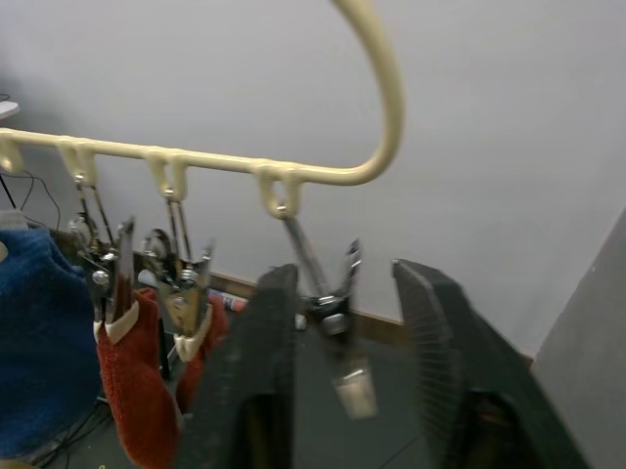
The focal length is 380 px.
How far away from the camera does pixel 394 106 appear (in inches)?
5.52

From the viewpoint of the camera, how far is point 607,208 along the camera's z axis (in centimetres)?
64.9

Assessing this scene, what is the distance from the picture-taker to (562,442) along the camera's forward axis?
5.8 centimetres

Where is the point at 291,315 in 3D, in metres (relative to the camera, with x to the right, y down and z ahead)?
(-0.004, 0.017, 0.078)

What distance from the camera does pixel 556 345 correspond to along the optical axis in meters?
0.775

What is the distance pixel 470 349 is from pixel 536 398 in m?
0.013

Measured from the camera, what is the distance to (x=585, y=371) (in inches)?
25.89

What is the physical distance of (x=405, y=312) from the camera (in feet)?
0.313

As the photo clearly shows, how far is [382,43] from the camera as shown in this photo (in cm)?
13.1

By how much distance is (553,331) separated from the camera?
79.4 centimetres

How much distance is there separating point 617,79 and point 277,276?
69.1cm

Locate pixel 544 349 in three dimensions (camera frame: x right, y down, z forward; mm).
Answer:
(507, 255, 818)

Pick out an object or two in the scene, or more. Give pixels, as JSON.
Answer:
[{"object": "end clip", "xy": [328, 294]}]
